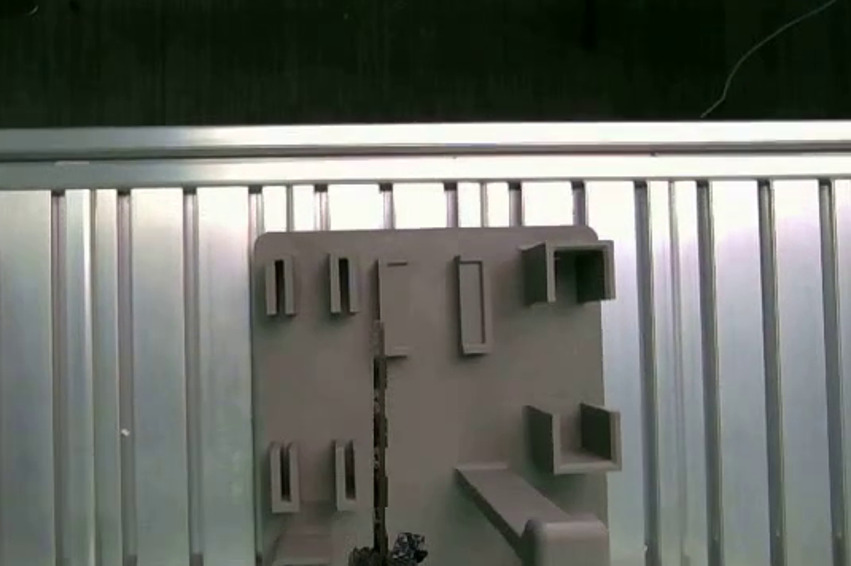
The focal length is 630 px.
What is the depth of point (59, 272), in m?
0.376
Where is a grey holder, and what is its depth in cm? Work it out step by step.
Pixel: (505, 438)
Opposite edges: (254, 419), (614, 411)
Span in pixels = √((614 − 254)² + (419 − 411)²) = 360 px
True span ≈ 20.2 cm
Distance from the camera = focal length × true span / span in pixels = 630 × 20.2 / 360 = 35.4 cm
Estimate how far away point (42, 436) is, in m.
0.373
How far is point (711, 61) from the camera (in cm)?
121.3
